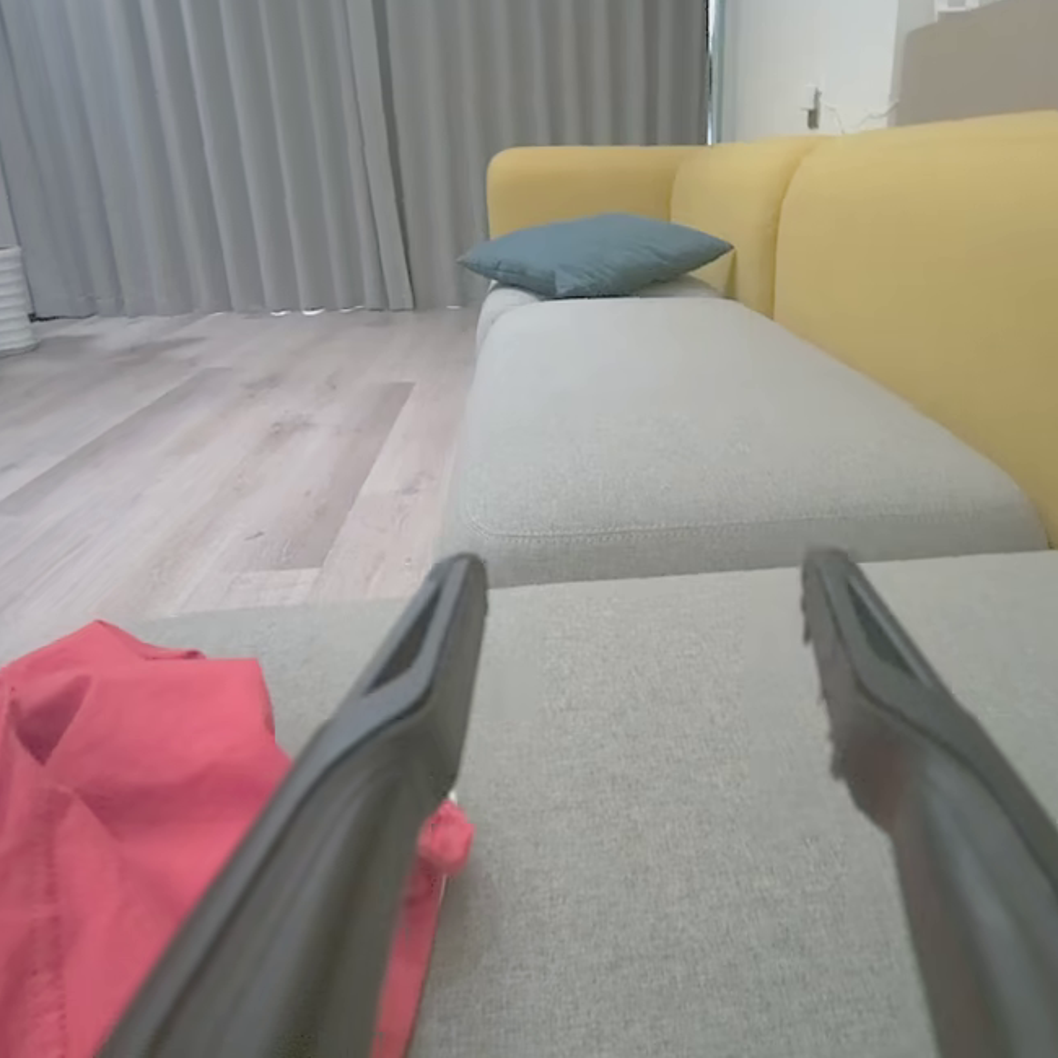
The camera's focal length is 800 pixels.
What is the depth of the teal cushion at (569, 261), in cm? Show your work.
Actual size ~ 54.7 cm
Opposite edges: (481, 276), (714, 237)
Size in the image = sqrt((714 - 481)**2 + (276 - 237)**2) = 236 px
Depth = focal length * actual size / size in the image = 800 * 54.7 / 236 = 185.4 cm
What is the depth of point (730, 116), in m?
3.171
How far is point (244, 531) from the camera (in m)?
1.447
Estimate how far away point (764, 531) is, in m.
0.687
